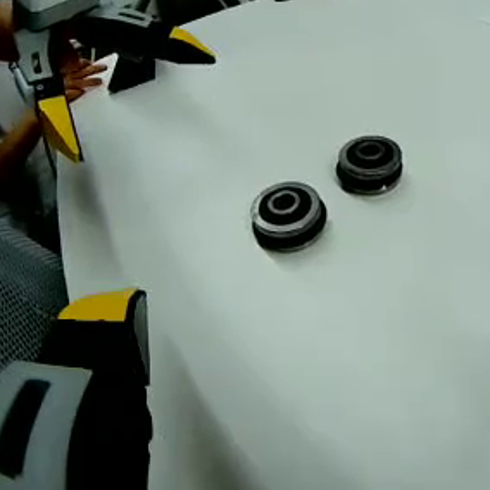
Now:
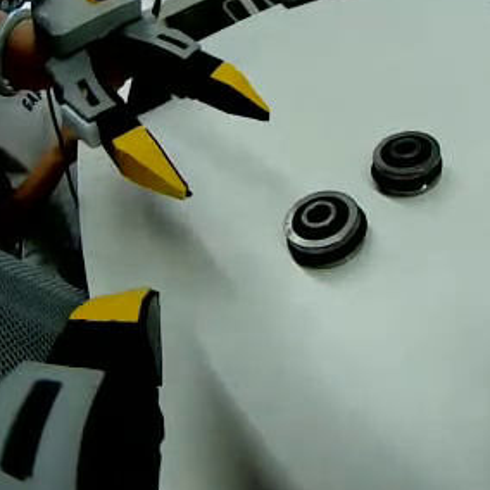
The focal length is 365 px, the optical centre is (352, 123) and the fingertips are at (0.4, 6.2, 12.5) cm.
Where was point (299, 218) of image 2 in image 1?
[265, 204]
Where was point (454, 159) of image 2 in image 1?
[416, 165]
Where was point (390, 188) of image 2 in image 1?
[352, 186]
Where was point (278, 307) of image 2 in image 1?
[240, 285]
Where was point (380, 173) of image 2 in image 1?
[344, 171]
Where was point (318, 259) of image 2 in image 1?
[279, 243]
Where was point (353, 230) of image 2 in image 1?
[314, 220]
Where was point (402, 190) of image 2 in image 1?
[363, 189]
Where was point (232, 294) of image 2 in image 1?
[195, 267]
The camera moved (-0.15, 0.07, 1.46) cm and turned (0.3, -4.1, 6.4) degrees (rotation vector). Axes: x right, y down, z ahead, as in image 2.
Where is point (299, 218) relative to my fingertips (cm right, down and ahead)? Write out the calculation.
Match in image 1: (265, 204)
Lens distortion: small
With the camera's turn undone = (265, 204) rotated by (-0.3, 4.1, -6.4) degrees = (302, 213)
Disparity in y = 213 - 218 = -5 px, too small to triangulate
Estimated depth: about 19.0 cm
Right of the camera: about -2.8 cm
Down from the camera: about 5.1 cm
Offset = (right, down, depth) - fingertips = (-2.8, 5.1, 19.0) - (0.4, 6.2, 12.5) = (-3.2, -1.1, 6.5) cm
Is that point where the fingertips would close? no
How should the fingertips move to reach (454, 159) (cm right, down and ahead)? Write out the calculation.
Match in image 1: (416, 165)
Lens distortion: small
With the camera's turn undone = (416, 165) rotated by (-0.3, 4.1, -6.4) degrees = (448, 159)
Disparity in x = 448 - 454 = -6 px, too small to triangulate
Estimated depth: about 23.2 cm
Right of the camera: about 6.7 cm
Down from the camera: about 2.3 cm
Offset = (right, down, depth) - fingertips = (6.7, 2.3, 23.2) - (0.4, 6.2, 12.5) = (6.3, -3.9, 10.7) cm
Is that point where the fingertips would close? no
